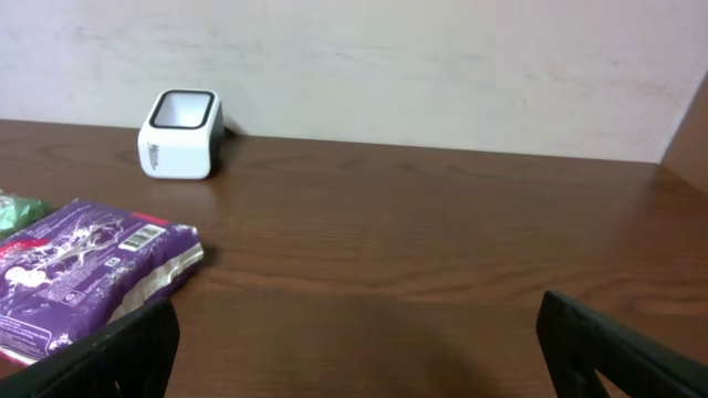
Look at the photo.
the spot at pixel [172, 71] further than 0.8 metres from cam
No

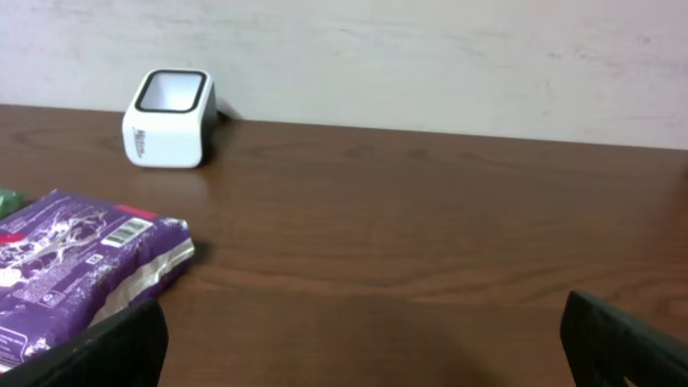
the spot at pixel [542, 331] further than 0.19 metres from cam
Yes

